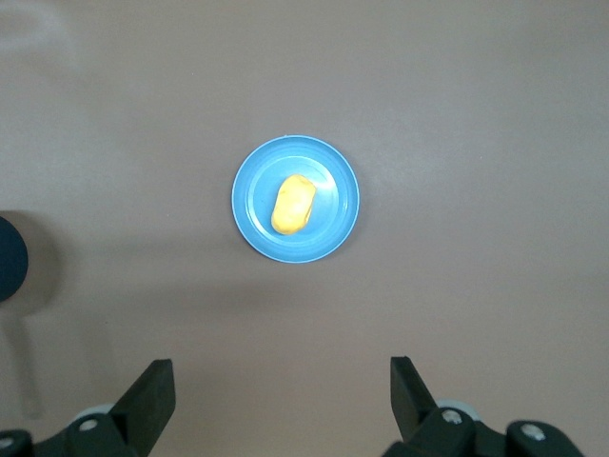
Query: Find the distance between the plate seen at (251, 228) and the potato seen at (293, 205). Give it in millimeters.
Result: 89 mm.
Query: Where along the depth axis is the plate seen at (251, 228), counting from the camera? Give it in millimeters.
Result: 587 mm.
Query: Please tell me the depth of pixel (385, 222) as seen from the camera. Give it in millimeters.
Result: 598 mm.
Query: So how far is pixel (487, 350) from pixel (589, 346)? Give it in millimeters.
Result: 173 mm.
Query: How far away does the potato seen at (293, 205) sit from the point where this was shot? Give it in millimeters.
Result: 542 mm.
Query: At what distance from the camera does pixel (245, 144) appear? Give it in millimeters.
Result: 587 mm.
